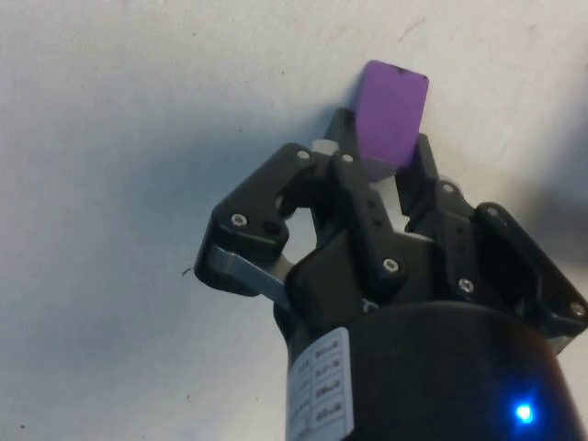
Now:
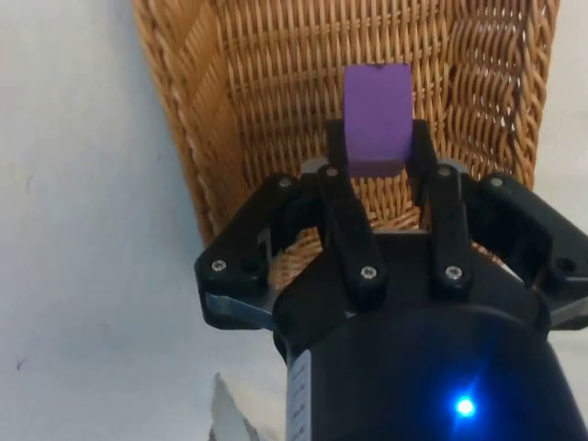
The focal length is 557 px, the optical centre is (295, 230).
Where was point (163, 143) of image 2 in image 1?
out of view
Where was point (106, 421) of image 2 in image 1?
[233, 372]
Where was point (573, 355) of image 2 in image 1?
out of view
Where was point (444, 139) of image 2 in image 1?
out of view
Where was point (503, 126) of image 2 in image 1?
out of view
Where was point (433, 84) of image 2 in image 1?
out of view
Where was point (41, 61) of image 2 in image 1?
out of view
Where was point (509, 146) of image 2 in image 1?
out of view
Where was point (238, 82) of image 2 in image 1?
out of view
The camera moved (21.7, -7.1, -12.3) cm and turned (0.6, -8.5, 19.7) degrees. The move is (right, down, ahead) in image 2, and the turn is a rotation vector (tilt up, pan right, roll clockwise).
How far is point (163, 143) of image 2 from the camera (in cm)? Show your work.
Same point in image 1: out of view, so can't triangulate
Depth by eye ≈ 34.3 cm
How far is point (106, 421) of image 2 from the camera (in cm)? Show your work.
Same point in image 1: (233, 372)
Lens distortion: small
With the camera's turn undone = (233, 372) rotated by (-0.6, 8.5, -19.7) degrees = (367, 377)
Shift in x = 367 - 106 = 261 px
Pixels from centre = 367 - 295 = 72 px
Depth = (focal length × move right - pixels from centre × move ahead) / shift = (557 × 21.7 - 72 × (-12.3)) / 261 = (12086.9 - (-885.6)) / 261 = 12972.5 / 261 = 49.7 cm
